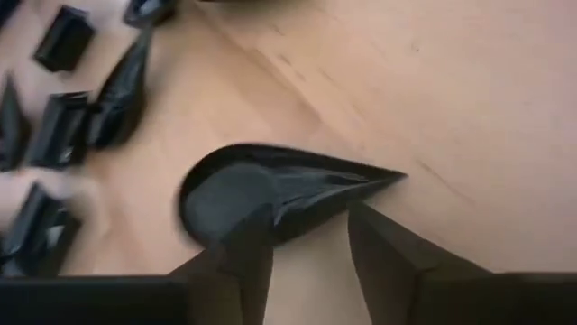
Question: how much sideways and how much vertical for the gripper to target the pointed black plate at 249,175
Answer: Shift 26 mm to the left and 7 mm up.

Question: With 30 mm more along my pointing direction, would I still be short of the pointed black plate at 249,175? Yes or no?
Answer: No.

